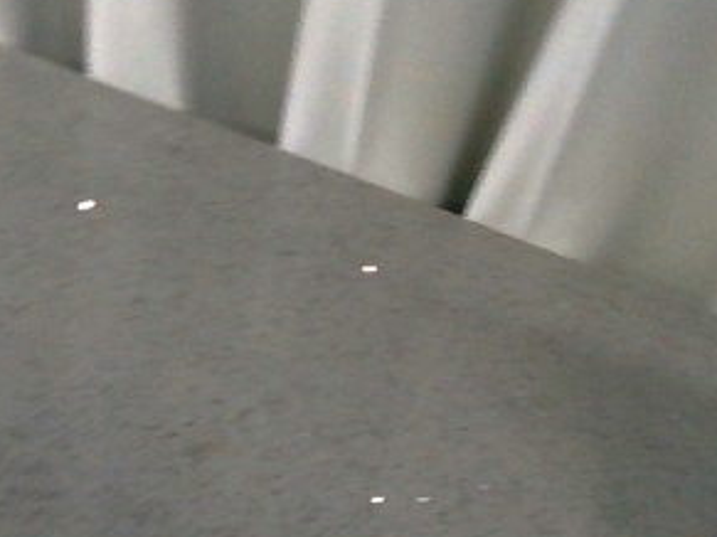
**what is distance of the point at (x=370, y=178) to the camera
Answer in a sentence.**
The depth is 0.621 m.

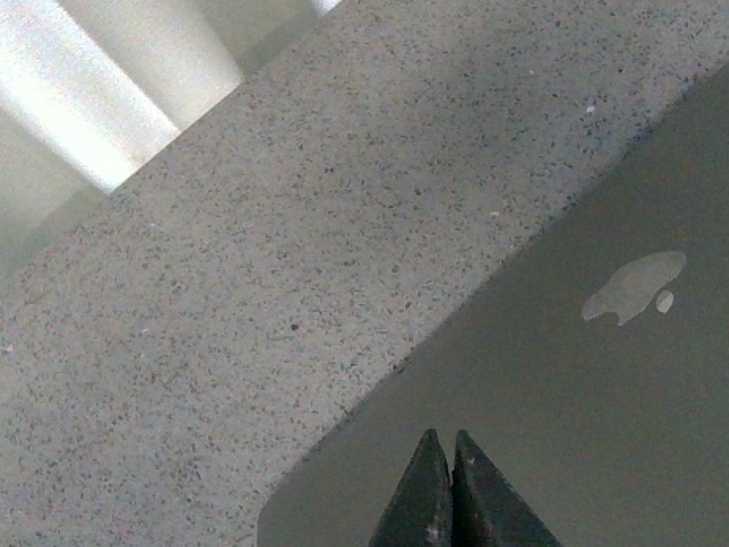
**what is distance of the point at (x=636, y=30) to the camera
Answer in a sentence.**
The depth is 0.332 m.

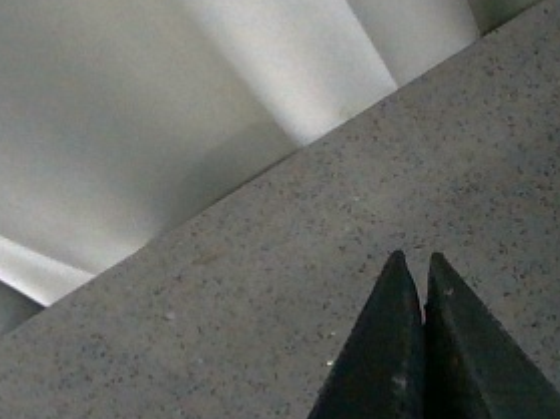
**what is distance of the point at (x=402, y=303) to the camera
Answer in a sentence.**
The depth is 0.088 m.

